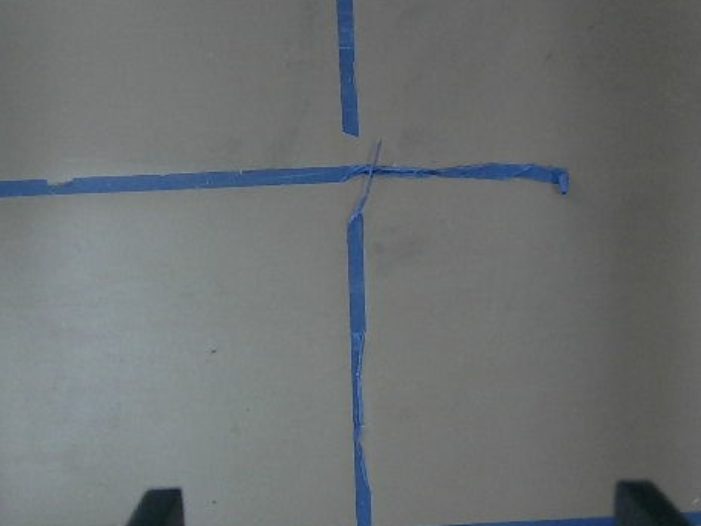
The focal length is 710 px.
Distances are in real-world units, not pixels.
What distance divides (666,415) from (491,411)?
0.379ft

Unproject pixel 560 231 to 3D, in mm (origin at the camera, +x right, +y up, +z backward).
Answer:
(133, 20, -449)

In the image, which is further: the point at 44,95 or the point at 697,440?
the point at 697,440

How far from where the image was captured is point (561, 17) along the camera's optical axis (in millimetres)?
431

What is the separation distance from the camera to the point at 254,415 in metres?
0.459

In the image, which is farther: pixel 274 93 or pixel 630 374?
pixel 630 374

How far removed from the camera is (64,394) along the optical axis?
45.4 centimetres

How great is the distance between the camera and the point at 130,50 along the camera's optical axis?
0.426m

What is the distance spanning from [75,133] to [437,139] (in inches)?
8.82

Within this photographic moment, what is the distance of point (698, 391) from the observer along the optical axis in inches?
18.35

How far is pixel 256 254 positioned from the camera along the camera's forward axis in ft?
1.462

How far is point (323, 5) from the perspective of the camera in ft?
1.398

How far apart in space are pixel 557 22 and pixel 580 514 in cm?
32.0

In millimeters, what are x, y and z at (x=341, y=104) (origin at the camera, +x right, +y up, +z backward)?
(-6, 98, -435)

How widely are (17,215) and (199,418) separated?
6.79 inches

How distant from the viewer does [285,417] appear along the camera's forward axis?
0.460 m

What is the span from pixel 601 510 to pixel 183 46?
40.3cm

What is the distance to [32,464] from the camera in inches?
18.08

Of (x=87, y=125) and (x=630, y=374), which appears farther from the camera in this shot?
(x=630, y=374)

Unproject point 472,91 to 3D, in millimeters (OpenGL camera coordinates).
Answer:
(75, 106, -436)

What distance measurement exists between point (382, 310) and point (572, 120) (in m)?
0.168
